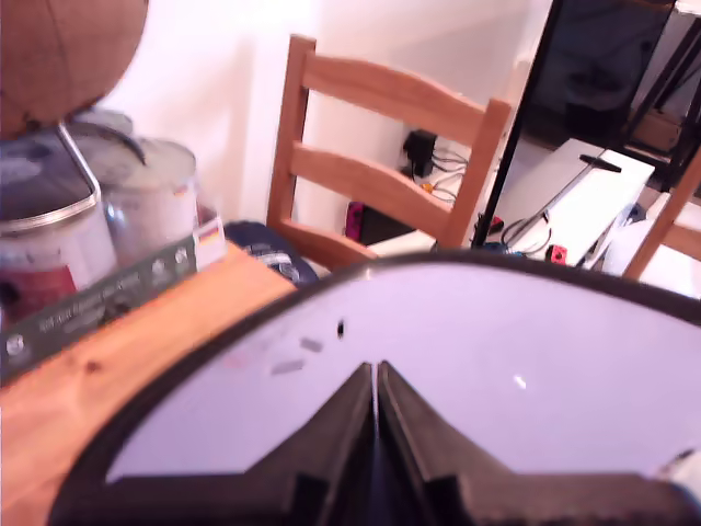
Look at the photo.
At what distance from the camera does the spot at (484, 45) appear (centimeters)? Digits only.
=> 130.1
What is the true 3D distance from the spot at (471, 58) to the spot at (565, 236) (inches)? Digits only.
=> 20.8
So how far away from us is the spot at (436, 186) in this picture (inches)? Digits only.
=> 54.7
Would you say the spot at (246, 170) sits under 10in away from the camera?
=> no
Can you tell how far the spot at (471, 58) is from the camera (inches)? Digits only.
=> 50.2
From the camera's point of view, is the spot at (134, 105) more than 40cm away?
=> yes
